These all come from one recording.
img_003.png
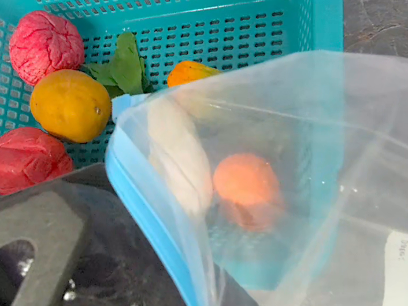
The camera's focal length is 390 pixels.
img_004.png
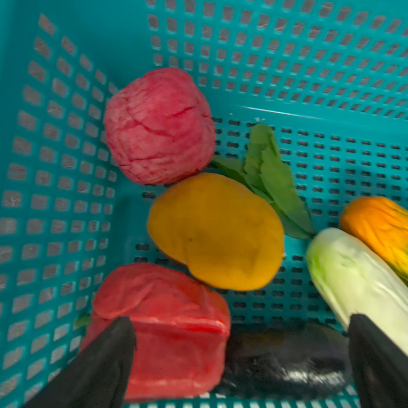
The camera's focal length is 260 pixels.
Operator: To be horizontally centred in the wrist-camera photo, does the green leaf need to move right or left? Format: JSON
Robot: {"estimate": "left"}
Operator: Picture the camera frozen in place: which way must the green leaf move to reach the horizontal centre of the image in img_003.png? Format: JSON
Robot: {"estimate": "right"}
